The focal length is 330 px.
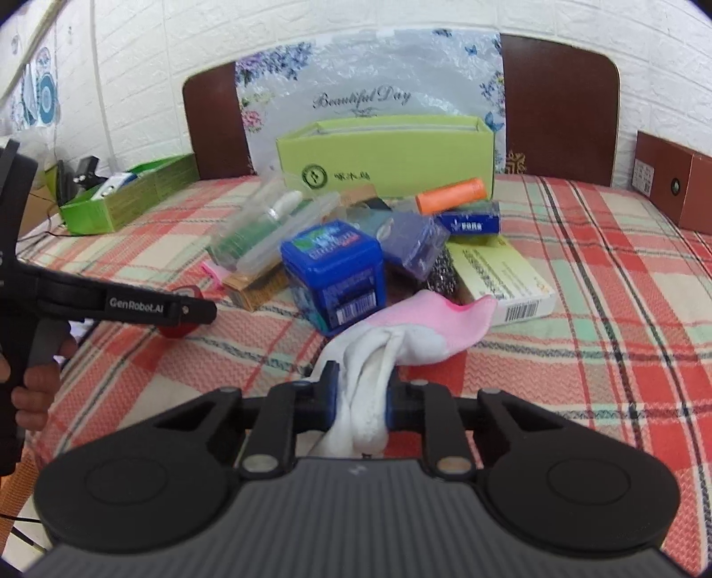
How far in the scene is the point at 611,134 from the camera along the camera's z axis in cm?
39.0

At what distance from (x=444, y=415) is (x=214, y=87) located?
722 millimetres

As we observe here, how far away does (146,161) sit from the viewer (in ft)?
2.36

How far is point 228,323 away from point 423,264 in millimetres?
154

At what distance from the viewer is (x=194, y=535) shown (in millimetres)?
35

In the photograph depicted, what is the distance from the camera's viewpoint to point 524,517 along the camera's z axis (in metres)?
0.04

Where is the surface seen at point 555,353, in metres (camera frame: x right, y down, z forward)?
(0.132, 0.044, 0.188)

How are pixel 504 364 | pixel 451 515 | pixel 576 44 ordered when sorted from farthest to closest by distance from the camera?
pixel 576 44 > pixel 504 364 > pixel 451 515

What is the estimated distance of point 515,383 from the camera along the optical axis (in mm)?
174

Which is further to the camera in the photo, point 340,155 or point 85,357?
point 340,155

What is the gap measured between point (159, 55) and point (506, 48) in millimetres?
746

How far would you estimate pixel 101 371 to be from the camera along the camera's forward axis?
204 mm

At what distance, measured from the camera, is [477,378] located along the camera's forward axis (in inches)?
7.18

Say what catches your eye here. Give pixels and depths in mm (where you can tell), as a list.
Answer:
- bunched white-and-pink glove (410, 334)
- blue tin (334, 271): 201 mm

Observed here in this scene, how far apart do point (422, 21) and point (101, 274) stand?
620 mm

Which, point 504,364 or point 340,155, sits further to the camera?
point 340,155

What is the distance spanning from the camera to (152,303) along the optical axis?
149 mm

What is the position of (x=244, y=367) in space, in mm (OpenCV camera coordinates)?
(-73, 52, 203)
